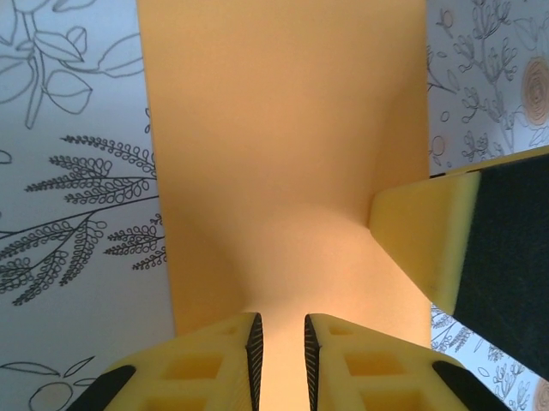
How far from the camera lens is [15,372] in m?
0.076

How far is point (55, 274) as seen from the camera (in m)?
0.078

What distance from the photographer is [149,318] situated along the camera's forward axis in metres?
0.090

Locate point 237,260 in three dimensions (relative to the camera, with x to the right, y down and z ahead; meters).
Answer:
(-0.012, 0.017, 0.102)

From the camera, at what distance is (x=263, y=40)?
0.330ft

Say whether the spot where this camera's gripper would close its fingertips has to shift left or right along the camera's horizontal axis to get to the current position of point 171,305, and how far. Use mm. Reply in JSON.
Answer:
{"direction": "left", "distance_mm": 31}

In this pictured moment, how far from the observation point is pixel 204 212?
3.77 inches

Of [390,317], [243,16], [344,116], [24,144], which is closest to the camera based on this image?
[24,144]

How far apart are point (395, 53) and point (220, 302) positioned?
0.112 meters

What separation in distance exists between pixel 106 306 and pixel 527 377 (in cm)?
25.2

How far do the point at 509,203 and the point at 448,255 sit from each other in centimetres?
1.8

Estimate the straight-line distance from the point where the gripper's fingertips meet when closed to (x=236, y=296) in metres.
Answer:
0.018

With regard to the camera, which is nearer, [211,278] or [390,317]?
[211,278]

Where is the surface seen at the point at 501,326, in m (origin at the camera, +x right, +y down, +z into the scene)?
(0.050, 0.027, 0.074)

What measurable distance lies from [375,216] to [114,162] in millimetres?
86

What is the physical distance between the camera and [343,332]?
0.076m

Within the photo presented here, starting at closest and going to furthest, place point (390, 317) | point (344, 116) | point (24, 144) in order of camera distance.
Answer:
1. point (24, 144)
2. point (344, 116)
3. point (390, 317)

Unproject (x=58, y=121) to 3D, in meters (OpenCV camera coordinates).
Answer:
(-0.051, -0.020, 0.076)

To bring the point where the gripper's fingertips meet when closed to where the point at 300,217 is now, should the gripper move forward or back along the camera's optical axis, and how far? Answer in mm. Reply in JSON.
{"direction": "forward", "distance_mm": 19}

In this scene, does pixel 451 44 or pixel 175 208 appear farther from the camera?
pixel 451 44

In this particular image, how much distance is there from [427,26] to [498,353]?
0.180m

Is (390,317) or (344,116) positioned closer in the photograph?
(344,116)

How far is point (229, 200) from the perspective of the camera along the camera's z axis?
0.326 feet

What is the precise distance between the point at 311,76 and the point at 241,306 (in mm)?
78

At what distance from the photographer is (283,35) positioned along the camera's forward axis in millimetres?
104

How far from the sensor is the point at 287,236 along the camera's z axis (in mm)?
110

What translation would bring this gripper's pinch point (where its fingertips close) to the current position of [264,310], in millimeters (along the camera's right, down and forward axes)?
(-6, 0, 15)
